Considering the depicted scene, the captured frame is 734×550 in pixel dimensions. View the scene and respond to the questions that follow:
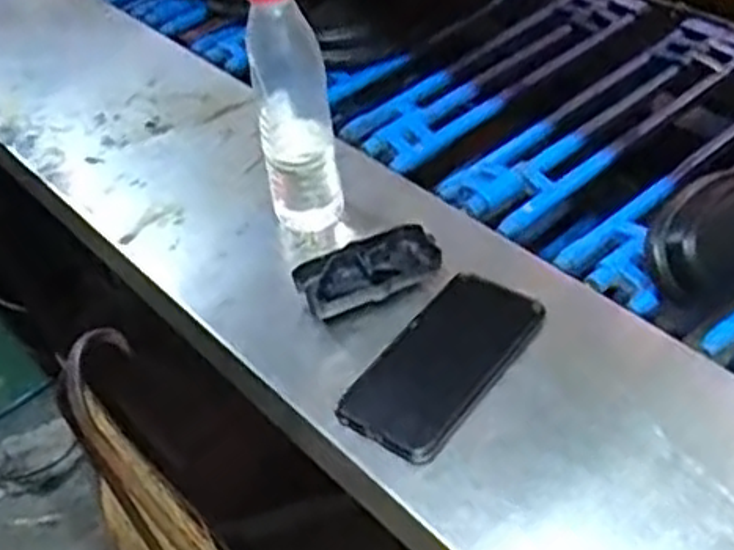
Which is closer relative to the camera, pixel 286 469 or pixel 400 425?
pixel 400 425

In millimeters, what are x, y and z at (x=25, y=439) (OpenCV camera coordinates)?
(-584, 281, 1573)

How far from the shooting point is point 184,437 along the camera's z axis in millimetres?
1468

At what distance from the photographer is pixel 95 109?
985mm

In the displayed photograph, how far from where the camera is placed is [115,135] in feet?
3.111

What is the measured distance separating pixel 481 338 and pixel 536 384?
5.4 centimetres

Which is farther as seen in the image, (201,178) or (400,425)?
(201,178)

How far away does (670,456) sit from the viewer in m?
0.595

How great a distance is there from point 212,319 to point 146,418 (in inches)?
32.80

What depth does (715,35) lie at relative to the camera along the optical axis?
3.393 ft

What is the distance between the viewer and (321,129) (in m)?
0.771

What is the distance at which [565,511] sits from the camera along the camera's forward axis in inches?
22.55

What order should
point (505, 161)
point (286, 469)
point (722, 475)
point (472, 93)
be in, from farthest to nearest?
point (286, 469)
point (472, 93)
point (505, 161)
point (722, 475)

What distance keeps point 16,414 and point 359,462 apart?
1216 mm

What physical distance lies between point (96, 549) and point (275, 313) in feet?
2.925

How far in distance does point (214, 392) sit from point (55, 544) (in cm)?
34.1

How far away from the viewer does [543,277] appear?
2.361 ft

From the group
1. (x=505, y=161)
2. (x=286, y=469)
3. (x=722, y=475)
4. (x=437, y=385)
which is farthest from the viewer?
(x=286, y=469)

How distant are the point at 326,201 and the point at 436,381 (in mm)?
211

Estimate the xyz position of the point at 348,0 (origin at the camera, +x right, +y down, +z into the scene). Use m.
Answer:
(-0.023, -0.334, 1.136)

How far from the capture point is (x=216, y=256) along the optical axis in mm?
788

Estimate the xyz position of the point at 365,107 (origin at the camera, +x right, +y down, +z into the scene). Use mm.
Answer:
(-2, -184, 1025)

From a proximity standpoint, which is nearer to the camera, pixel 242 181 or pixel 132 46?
pixel 242 181
